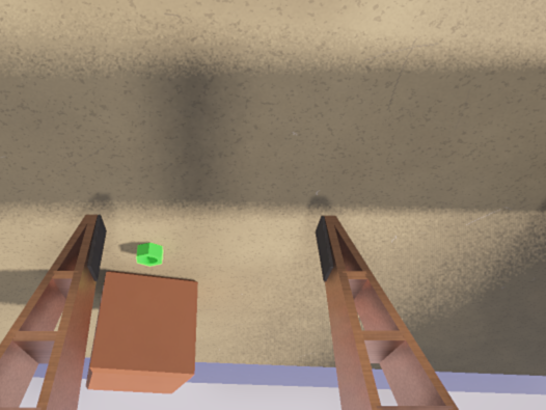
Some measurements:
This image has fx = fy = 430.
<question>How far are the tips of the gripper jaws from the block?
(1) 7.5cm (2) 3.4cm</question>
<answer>1</answer>
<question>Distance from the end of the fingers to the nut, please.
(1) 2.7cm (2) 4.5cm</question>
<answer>2</answer>
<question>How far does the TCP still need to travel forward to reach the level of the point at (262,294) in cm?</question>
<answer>1.6cm</answer>
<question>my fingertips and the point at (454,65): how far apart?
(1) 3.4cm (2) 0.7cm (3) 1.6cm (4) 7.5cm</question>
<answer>4</answer>
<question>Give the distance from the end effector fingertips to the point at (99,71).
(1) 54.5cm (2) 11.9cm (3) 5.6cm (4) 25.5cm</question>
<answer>3</answer>
